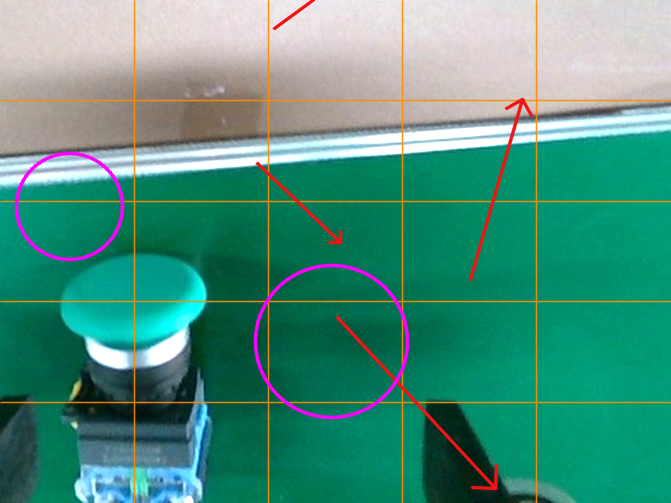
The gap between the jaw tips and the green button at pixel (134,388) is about 3 centimetres.
